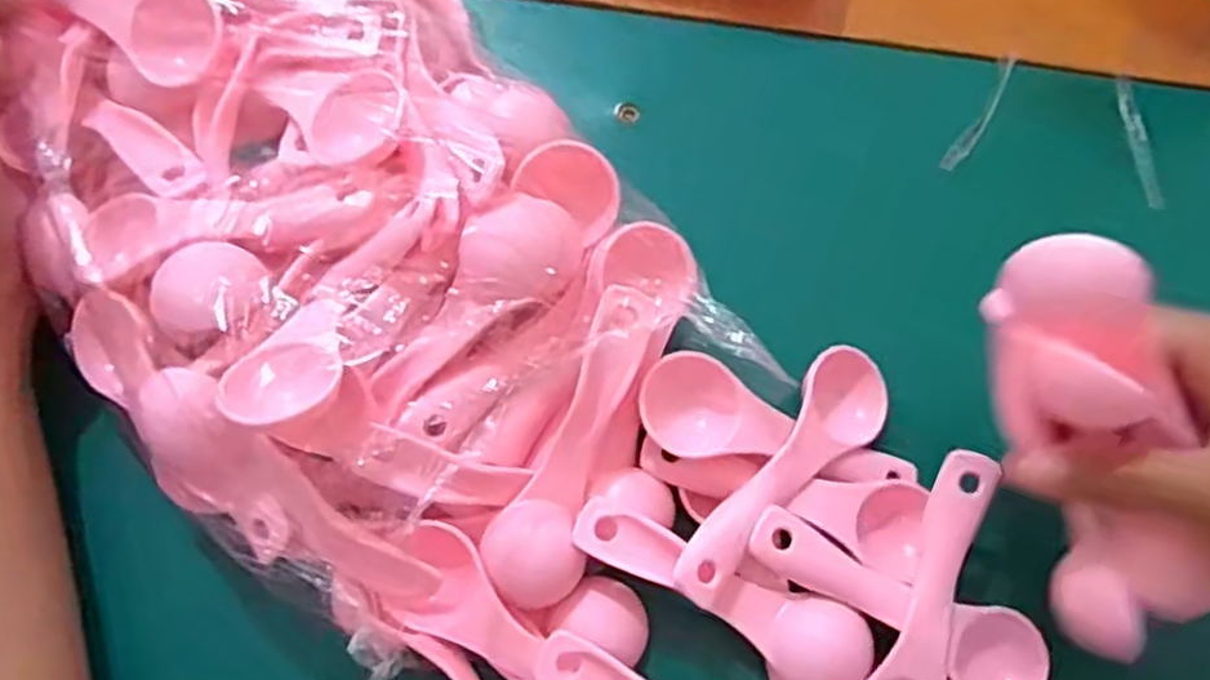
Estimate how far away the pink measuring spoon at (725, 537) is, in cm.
31.4
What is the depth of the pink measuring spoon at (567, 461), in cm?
30.0
